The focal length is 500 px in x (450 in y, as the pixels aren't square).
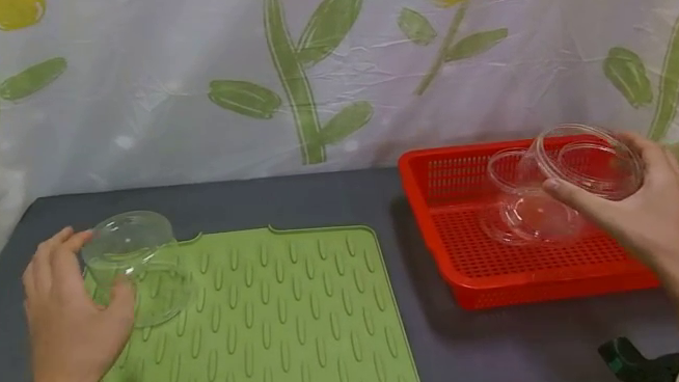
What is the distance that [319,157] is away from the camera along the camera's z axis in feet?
2.722

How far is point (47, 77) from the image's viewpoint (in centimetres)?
64.5

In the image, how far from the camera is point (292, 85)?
737 mm

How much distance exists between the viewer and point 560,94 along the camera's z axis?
81.2cm

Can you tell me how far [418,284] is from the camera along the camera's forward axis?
670 millimetres

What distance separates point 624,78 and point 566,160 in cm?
24.8

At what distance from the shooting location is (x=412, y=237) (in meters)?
0.727

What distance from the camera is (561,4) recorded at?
0.703 metres

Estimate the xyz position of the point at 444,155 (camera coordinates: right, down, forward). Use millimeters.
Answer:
(153, -58, 731)

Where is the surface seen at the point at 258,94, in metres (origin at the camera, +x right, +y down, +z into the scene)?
(-0.120, -0.159, 0.730)

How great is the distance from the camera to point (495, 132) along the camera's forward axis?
2.787 ft

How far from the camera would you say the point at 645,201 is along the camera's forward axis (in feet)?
1.365

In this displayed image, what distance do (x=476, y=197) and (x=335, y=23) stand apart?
1.155ft

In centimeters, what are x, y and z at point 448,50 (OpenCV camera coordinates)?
(16.1, -23.0, 71.8)
